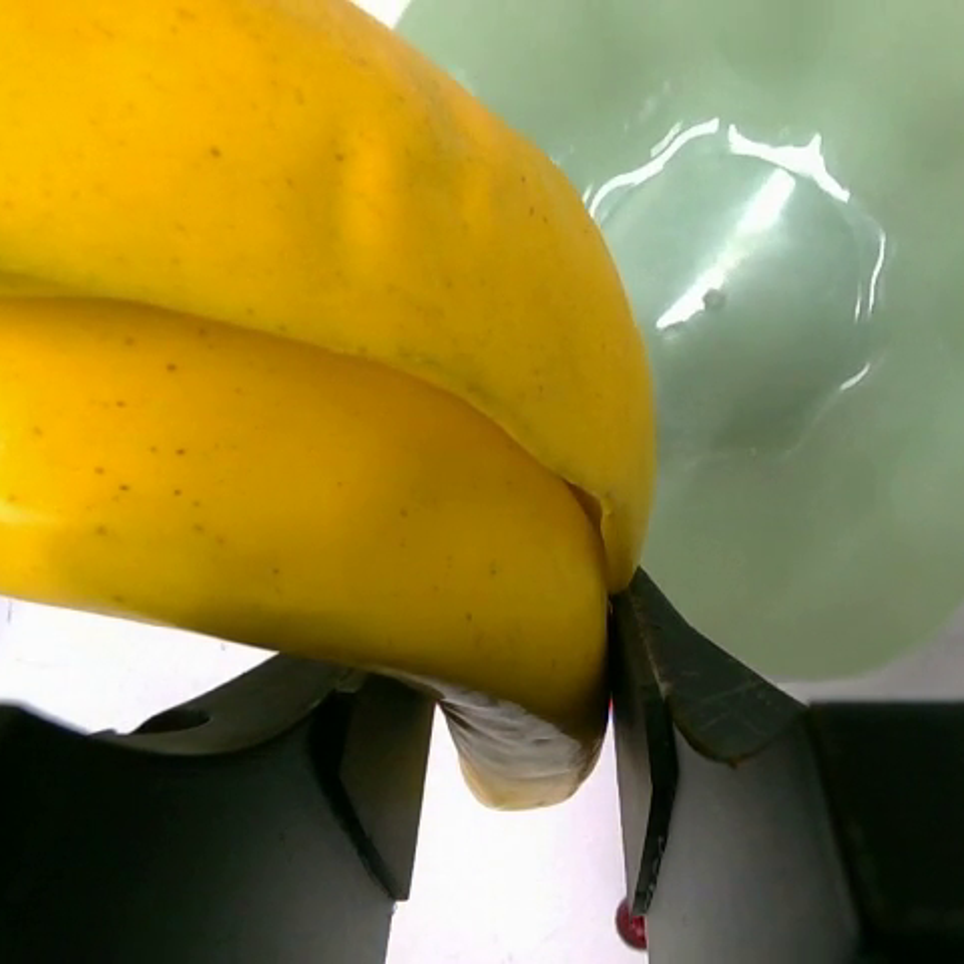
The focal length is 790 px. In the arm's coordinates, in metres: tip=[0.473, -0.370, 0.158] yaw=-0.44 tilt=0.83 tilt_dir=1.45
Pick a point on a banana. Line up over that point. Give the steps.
Banana: pixel (290, 372)
Where the gripper would land: (665, 499)
Offset right in the image: about 0.008 m (measured parallel to the ground, though from here the point appears left of the landing spot)
Offset up in the image: about 0.036 m
Image right, in the arm's axes = (cos(yaw), sin(yaw)) = (cos(-0.44), sin(-0.44)) = (0.905, -0.426)
Image up, in the arm's axes = (-sin(yaw), cos(yaw)) = (0.426, 0.905)
Move = offset right * image right + offset up * image up = 0.008 * (0.905, -0.426) + 0.036 * (0.426, 0.905) = (0.023, 0.029) m
Goal = tip + move = (0.473, -0.370) + (0.023, 0.029) = (0.496, -0.341) m
Length of the move = sqrt(0.023^2 + 0.029^2) = 0.037 m
Lined up to begin with (within 0.02 m)? 0.037 >= 0.02, so no
